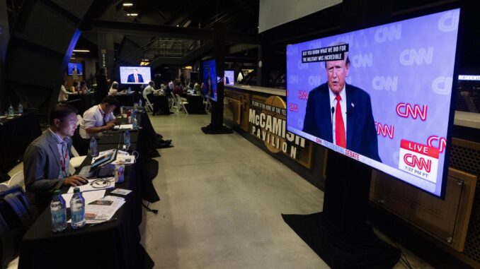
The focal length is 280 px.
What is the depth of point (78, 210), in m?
1.636
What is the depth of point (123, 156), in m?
2.875
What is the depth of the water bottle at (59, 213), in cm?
159.8
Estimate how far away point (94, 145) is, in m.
2.947
